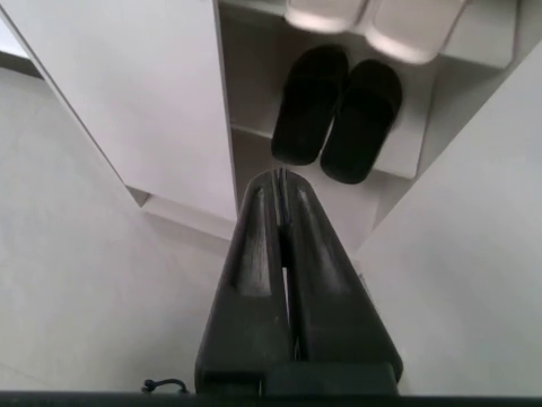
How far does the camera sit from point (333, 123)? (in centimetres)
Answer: 59.6
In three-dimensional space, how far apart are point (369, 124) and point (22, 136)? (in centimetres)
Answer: 102.4
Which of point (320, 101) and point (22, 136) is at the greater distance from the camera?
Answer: point (22, 136)
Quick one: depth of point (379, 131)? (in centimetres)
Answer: 58.5
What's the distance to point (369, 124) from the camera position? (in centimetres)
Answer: 58.7
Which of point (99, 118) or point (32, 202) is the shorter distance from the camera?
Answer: point (99, 118)
